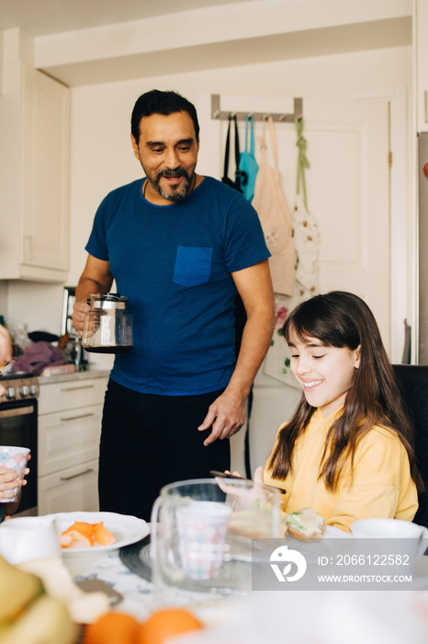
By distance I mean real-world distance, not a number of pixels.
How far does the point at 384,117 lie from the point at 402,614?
8.89 ft

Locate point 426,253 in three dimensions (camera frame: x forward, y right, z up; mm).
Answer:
(2170, 781, 251)

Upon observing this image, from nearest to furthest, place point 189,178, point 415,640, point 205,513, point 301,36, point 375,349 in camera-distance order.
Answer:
point 415,640 → point 205,513 → point 375,349 → point 189,178 → point 301,36

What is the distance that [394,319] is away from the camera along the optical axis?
2.73 metres

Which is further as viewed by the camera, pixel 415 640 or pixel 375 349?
pixel 375 349

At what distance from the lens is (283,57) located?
2.93 metres

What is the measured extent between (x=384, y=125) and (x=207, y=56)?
0.93 m

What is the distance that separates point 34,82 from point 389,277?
204cm

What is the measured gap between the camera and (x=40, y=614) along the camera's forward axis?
16.5 inches

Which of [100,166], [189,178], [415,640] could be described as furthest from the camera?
[100,166]

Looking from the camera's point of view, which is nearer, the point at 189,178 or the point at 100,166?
the point at 189,178

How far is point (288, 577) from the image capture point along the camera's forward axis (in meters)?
0.66

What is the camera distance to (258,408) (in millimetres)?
2793

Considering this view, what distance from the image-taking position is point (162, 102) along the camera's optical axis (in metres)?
1.65

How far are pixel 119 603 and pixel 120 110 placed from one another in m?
3.06

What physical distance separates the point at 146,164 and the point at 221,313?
48 centimetres

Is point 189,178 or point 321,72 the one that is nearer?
point 189,178

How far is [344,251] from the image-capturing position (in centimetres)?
281

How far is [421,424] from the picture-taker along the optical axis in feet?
3.72

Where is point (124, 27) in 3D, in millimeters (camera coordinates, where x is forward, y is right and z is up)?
(2908, -441, 1449)

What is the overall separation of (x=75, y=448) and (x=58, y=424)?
0.60ft

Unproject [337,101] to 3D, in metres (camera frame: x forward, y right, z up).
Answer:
(2.79, 0.58, 1.04)

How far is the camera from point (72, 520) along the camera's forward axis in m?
0.88
